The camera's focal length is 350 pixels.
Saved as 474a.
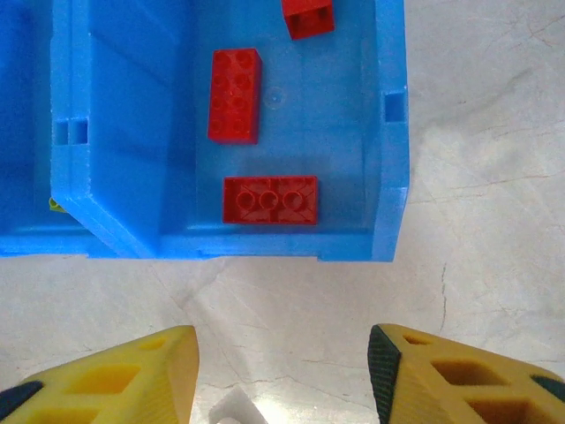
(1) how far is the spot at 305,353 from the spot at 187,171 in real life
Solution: 157mm
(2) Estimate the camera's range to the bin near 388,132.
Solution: 135mm
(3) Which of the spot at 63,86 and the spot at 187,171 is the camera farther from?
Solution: the spot at 187,171
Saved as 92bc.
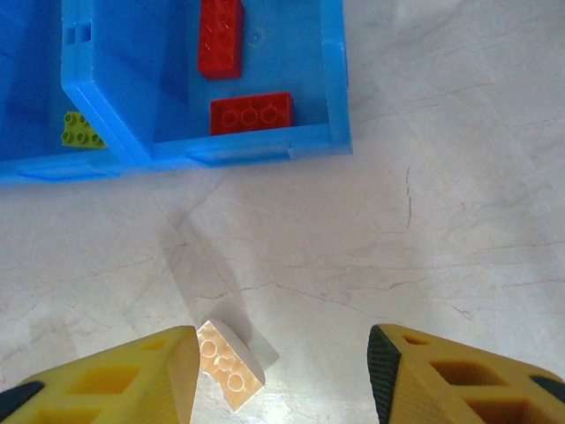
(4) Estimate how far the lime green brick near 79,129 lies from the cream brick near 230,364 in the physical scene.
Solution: 239mm
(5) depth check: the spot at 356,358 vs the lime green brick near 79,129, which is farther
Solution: the lime green brick near 79,129
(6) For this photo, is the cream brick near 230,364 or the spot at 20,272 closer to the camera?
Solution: the cream brick near 230,364
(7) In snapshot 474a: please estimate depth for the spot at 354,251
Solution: 191mm
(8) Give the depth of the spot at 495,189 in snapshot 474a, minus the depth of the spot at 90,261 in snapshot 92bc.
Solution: -95mm
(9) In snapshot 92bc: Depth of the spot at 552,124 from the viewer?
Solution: 238mm
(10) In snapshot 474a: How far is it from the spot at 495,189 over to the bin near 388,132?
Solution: 137mm
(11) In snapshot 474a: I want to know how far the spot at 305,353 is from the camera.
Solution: 252mm
